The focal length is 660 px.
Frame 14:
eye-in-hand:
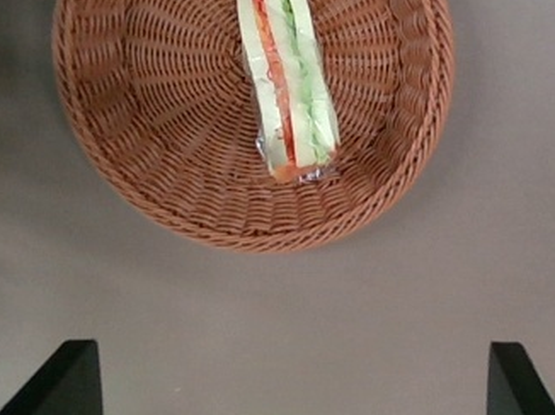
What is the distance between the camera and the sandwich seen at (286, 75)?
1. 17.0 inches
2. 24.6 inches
1
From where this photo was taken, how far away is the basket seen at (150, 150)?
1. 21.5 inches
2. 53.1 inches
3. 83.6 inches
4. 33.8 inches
1
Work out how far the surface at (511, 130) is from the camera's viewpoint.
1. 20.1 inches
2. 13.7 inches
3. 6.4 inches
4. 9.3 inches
1
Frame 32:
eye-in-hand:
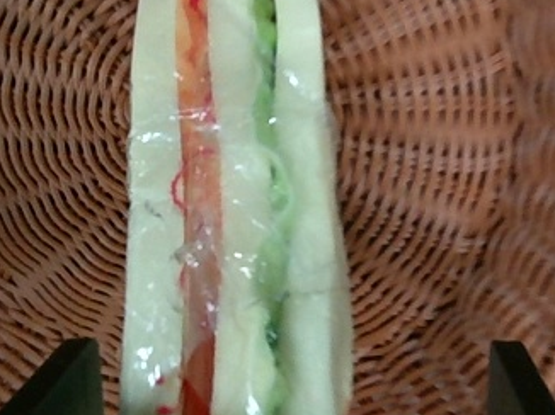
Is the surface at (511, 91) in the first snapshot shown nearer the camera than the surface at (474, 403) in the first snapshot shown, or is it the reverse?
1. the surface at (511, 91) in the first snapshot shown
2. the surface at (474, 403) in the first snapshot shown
1
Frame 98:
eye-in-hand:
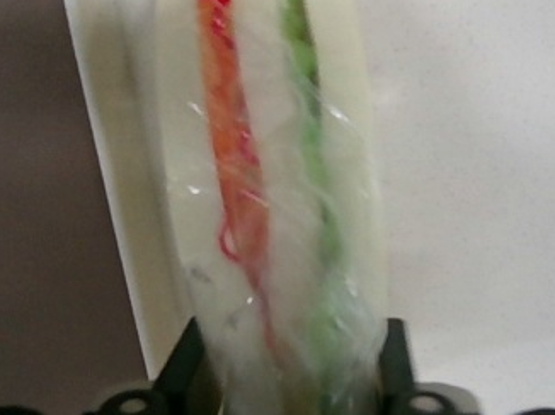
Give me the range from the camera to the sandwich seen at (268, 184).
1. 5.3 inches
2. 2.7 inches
1
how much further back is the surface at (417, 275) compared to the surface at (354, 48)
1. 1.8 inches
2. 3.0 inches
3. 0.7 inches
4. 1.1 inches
2
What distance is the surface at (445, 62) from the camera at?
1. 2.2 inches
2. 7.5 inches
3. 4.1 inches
2
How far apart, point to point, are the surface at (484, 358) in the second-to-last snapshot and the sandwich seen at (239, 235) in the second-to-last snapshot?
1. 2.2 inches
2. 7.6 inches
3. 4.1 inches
3
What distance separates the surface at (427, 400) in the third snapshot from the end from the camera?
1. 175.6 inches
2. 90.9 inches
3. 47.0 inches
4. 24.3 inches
4
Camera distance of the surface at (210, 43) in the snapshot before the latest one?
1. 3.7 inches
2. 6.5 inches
2
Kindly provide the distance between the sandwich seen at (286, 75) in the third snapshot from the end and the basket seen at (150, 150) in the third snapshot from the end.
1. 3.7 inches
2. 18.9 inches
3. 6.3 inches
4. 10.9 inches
3
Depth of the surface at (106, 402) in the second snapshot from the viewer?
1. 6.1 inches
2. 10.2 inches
2
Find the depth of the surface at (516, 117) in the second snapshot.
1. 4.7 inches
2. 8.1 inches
2
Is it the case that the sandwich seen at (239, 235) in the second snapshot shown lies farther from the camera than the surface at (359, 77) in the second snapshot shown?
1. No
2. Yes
1
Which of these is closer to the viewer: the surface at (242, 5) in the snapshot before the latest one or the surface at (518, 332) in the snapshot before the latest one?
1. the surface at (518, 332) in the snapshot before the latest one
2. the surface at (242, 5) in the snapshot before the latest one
2
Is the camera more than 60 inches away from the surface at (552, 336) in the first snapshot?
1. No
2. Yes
1
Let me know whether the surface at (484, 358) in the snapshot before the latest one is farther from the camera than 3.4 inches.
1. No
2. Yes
2
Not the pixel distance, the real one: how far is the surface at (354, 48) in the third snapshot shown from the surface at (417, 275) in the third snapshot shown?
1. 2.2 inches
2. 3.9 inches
2
